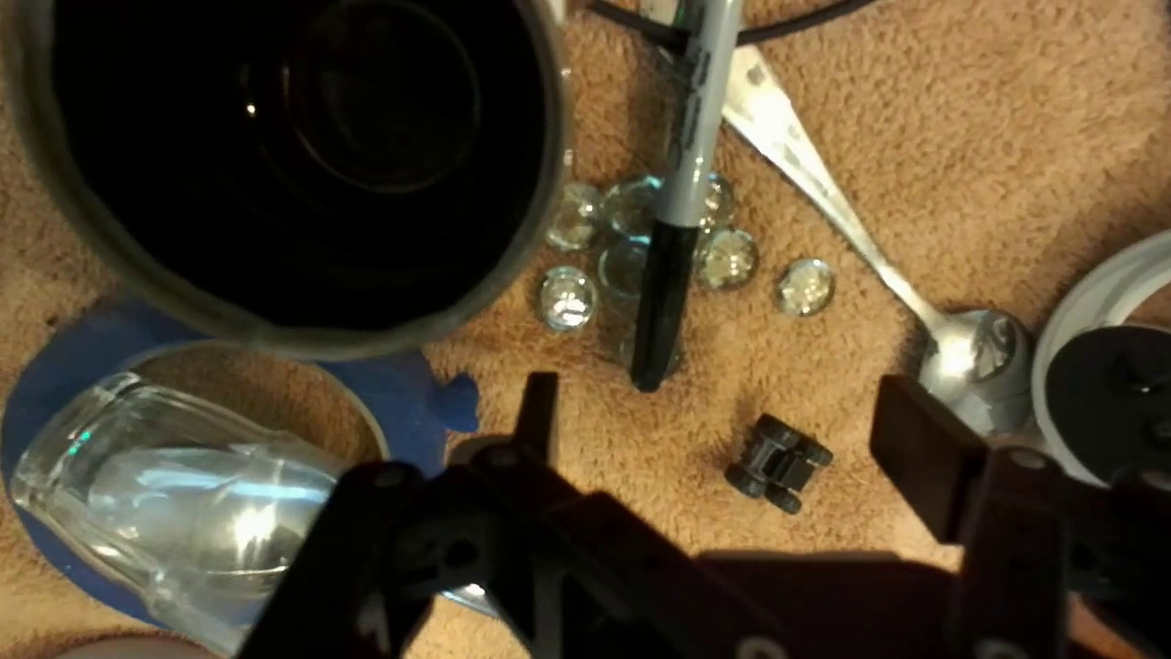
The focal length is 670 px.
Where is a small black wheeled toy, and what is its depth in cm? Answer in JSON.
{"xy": [777, 462], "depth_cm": 21.5}
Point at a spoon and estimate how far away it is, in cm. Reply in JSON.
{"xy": [832, 196], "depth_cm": 19.2}
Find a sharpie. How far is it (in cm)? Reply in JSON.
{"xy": [695, 137], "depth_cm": 16.8}
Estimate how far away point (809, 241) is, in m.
0.198
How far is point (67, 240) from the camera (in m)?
0.173
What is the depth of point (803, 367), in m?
0.214
